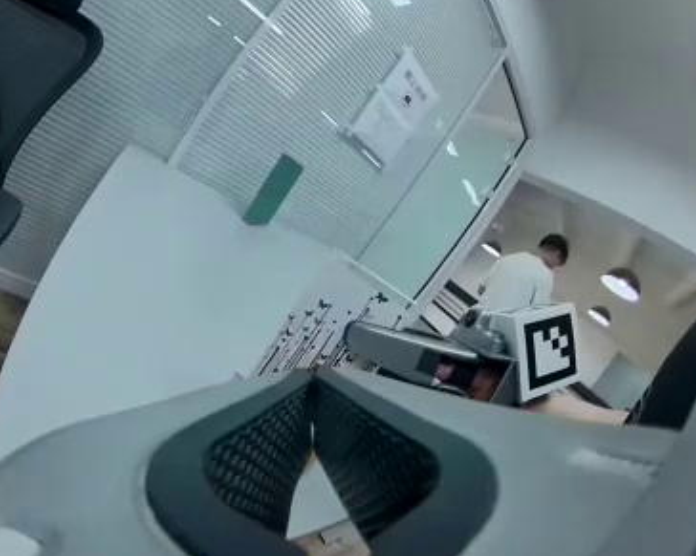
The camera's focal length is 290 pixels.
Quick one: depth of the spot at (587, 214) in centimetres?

The range from the camera to the spot at (587, 214) is 377.0 cm.

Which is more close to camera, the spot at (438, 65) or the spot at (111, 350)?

Between the spot at (438, 65) and the spot at (111, 350), the lens is nearest to the spot at (111, 350).

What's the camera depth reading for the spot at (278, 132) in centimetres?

Measured from the camera, the spot at (278, 132) is 96.7 cm away.

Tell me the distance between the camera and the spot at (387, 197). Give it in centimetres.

The camera's distance to the spot at (387, 197) comes out to 148.8 cm.

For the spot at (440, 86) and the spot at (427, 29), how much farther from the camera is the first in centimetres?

The additional distance from the camera to the spot at (440, 86), beyond the spot at (427, 29), is 23.6 cm.

